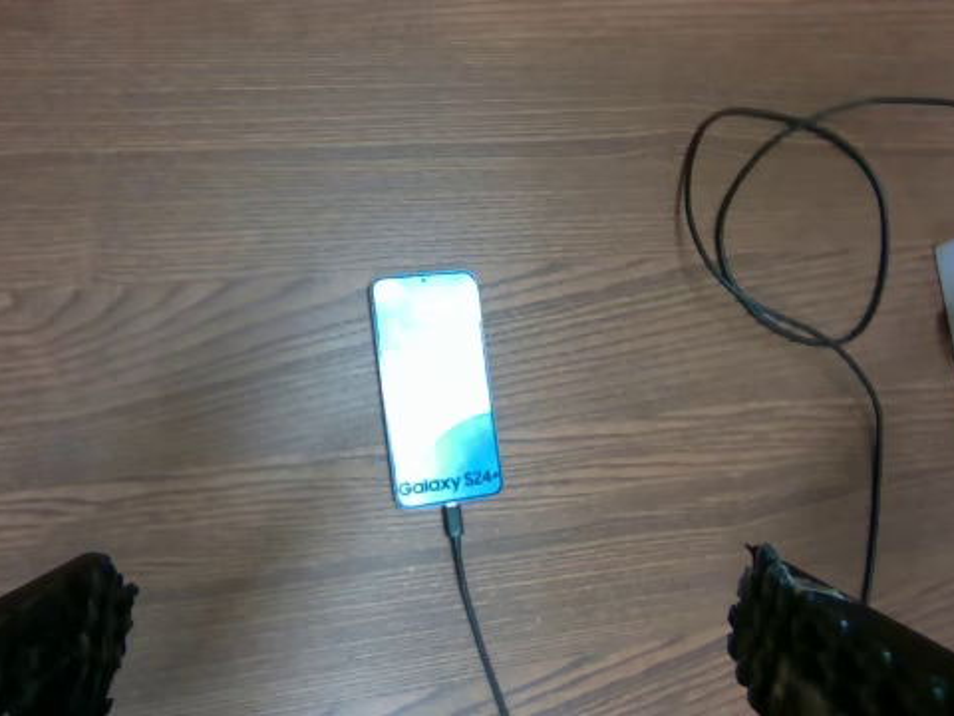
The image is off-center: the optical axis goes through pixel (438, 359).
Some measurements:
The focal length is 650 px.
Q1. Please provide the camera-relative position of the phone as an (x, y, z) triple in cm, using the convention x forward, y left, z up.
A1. 44.6, 0.6, 2.4

